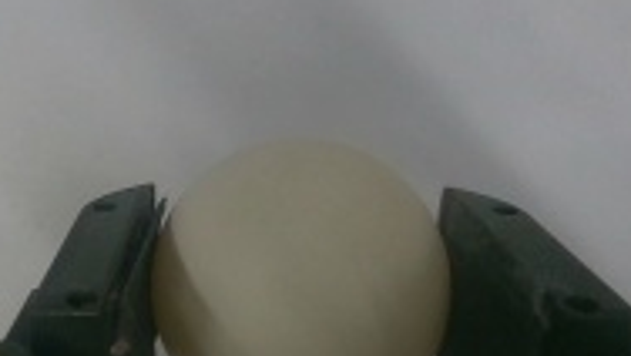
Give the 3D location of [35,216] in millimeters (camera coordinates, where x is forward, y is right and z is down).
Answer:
(152, -61, 8)

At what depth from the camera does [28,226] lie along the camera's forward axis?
151 mm

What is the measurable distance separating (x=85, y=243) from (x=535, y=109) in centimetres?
12.8

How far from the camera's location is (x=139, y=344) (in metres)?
0.083

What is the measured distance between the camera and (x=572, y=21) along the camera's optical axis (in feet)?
0.620

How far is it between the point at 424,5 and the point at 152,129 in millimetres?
72

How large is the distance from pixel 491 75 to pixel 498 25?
13 millimetres

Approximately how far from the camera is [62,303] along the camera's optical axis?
0.238 feet

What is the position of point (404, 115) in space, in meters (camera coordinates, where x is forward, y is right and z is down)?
(0.175, 0.020, -0.014)

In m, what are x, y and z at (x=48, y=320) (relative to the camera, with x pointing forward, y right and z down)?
(0.070, -0.027, 0.014)

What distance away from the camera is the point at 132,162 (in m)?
0.158

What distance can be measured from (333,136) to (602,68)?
70 mm

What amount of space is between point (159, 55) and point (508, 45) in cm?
8.4

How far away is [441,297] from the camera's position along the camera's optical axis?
0.306 feet

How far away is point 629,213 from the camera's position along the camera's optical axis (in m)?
0.183

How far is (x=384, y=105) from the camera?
17.4 cm

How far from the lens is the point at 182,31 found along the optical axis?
0.545 feet
